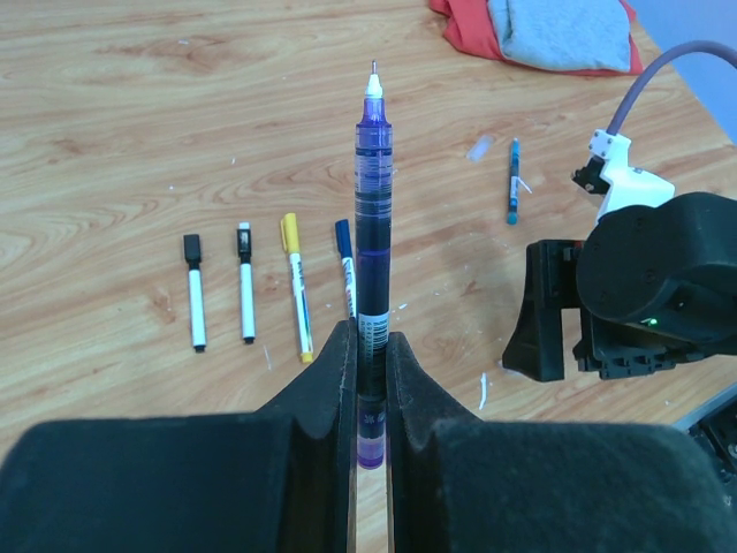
Question: How far apart are the point at x=547, y=404 and the point at x=324, y=357 in real space, point to point?
Answer: 36.9 centimeters

Question: How far off is the point at x=547, y=404 from whoever took this picture?
Answer: 42.1 centimeters

Question: Please verify whether the lens is less than 63 centimeters from the point at x=211, y=370.
Answer: Yes

Question: Estimate how far from the lens the point at x=499, y=288 is.
Answer: 45.8 centimeters

Question: What's the z-distance of the point at x=324, y=357 from the camera?
Answer: 11.1 centimeters

Question: how far is the point at x=344, y=360 from the point at x=104, y=150 in real life
Answer: 41.7 centimeters

Question: depth from camera for the point at x=344, y=360
Answer: 11.0 centimeters

